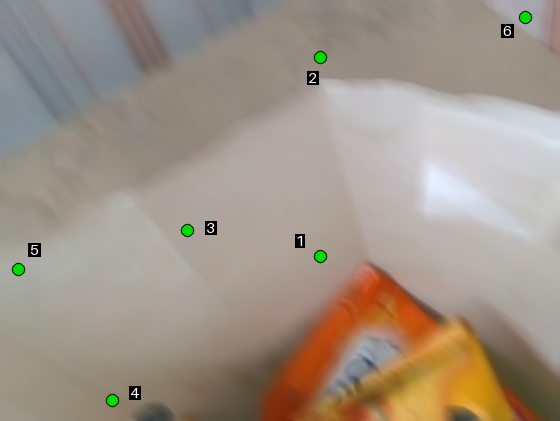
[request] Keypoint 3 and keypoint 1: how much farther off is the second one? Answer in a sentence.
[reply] It's 0.047 meters farther away.
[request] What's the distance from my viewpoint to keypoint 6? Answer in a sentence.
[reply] That's 0.530 meters.
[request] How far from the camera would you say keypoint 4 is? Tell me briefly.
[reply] Maybe 0.229 meters.
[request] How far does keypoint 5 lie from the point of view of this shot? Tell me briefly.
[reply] Maybe 0.168 meters.
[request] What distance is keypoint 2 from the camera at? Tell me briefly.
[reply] About 0.587 meters from the camera.
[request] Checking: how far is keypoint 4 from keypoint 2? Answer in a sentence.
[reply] It comes to 0.425 meters.
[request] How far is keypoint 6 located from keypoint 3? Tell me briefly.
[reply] Somewhere around 0.451 meters.
